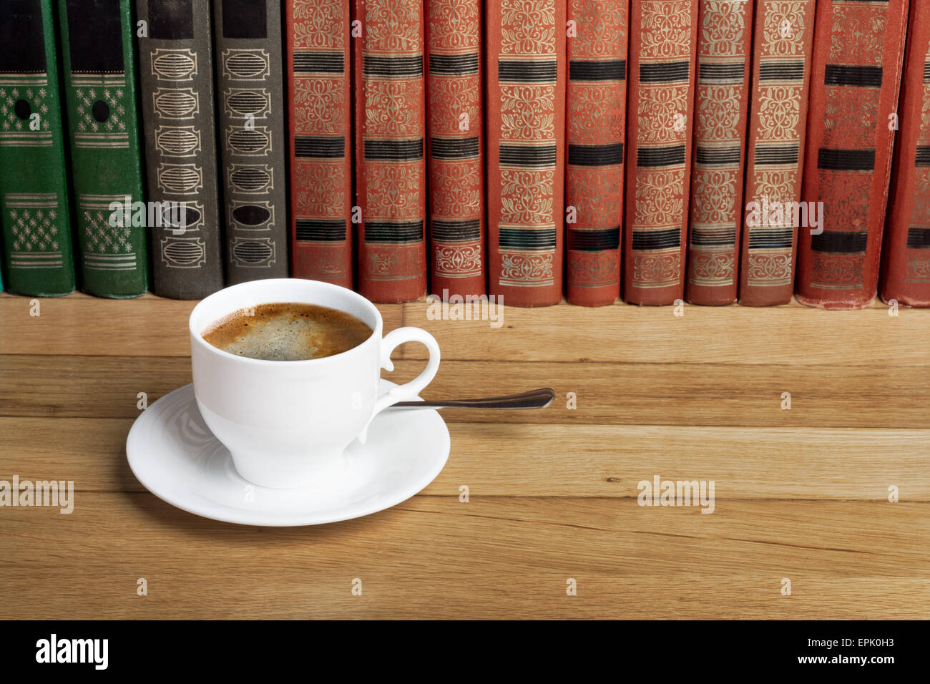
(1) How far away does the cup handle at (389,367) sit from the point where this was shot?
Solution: Approx. 721 mm
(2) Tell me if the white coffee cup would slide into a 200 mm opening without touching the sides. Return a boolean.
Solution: True
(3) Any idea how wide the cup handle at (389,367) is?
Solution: Approx. 25 mm
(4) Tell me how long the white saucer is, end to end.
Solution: Approx. 142 mm
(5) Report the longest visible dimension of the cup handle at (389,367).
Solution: Approx. 60 mm
